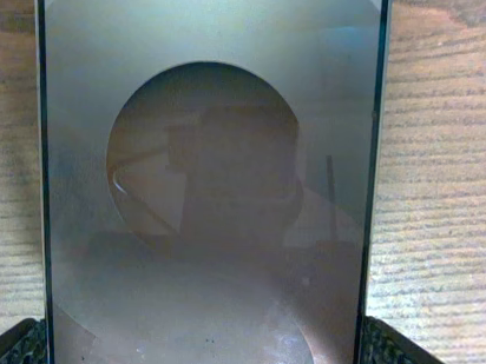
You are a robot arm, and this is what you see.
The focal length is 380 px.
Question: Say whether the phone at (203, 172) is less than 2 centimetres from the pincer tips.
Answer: nope

